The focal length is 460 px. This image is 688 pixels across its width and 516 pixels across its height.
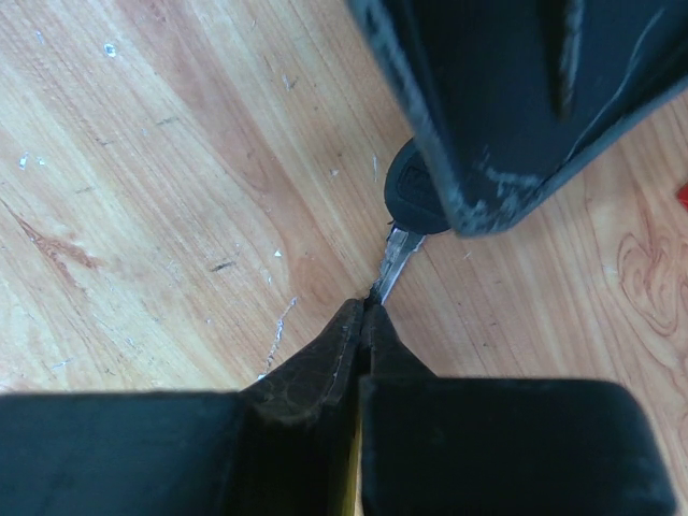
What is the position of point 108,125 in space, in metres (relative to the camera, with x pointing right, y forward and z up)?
(-0.064, 0.130, 0.036)

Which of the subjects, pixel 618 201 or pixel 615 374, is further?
pixel 615 374

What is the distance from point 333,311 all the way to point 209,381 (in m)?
0.050

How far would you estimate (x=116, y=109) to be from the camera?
0.129m

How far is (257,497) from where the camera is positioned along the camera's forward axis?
46mm

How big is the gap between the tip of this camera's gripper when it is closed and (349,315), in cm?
2.4

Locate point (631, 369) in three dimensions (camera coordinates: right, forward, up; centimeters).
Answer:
(10.8, 16.4, -4.2)

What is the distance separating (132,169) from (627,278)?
0.160 metres

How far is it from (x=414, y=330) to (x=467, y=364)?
2.5 centimetres

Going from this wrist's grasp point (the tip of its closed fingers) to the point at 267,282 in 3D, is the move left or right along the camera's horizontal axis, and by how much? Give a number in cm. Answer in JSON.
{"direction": "left", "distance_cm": 3.1}

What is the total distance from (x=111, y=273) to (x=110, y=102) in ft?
0.166

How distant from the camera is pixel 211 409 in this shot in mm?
35

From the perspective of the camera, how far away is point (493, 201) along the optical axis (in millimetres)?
84

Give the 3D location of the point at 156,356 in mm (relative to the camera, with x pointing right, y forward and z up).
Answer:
(-61, 157, -32)

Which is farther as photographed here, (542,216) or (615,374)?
(615,374)

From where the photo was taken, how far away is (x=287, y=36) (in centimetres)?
12.2

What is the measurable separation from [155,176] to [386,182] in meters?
0.066

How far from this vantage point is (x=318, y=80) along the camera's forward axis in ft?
0.414

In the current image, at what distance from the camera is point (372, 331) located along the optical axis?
11.2cm

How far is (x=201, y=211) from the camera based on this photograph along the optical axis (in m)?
0.139

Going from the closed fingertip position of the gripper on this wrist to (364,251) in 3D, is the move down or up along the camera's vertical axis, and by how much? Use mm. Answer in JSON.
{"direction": "up", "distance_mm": 19}

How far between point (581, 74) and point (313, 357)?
7.0 centimetres

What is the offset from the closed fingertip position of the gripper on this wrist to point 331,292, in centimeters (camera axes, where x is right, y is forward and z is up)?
(-1.0, 0.0, 0.6)

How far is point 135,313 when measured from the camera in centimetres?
15.1
